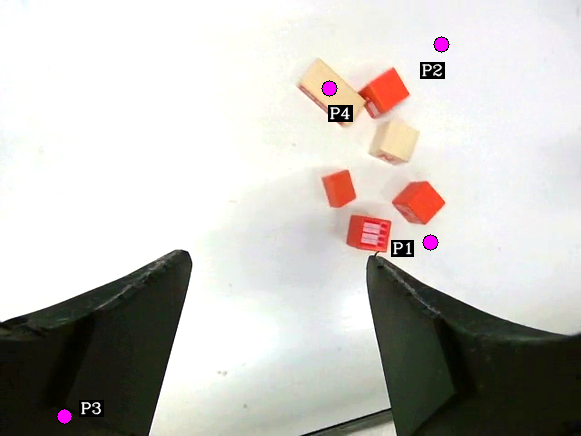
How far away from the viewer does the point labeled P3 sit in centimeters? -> Approximately 7.2 centimeters.
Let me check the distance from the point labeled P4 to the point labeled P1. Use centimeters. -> They're about 18.1 centimeters apart.
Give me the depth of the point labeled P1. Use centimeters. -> Estimated at 36.0 centimeters.
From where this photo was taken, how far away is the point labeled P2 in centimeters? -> Close to 34.9 centimeters.
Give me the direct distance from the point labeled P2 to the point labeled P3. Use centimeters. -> Somewhere around 40.2 centimeters.
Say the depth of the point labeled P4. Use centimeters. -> Its depth is about 31.7 centimeters.
